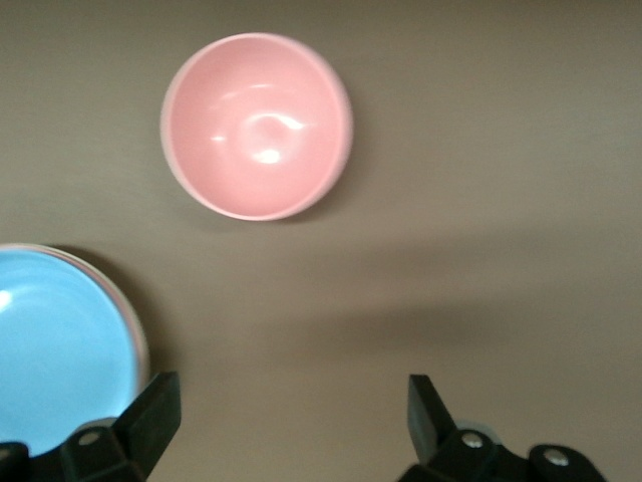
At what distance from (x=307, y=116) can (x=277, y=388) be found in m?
0.243

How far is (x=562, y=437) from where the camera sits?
364 mm

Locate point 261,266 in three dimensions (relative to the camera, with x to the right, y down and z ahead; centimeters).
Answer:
(-5.6, 2.2, 34.9)

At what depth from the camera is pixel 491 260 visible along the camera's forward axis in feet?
1.150

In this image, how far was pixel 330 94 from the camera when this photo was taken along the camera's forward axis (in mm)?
290

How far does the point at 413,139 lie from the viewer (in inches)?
13.43

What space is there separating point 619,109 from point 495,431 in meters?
0.313

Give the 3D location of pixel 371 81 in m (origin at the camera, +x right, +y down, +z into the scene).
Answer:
(0.042, -0.140, 0.337)

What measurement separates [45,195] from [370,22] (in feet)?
1.063

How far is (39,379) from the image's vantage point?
0.348m

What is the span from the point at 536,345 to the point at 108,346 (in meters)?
0.386

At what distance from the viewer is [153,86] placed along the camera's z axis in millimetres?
335

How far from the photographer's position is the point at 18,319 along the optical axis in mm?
344

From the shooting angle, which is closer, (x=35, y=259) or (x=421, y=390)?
(x=421, y=390)

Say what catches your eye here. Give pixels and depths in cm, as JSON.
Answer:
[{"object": "blue plate", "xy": [60, 346], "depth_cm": 34.5}, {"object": "pink bowl", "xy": [258, 125], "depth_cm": 32.8}]

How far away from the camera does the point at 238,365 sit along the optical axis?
0.356 meters

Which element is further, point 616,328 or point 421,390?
point 616,328
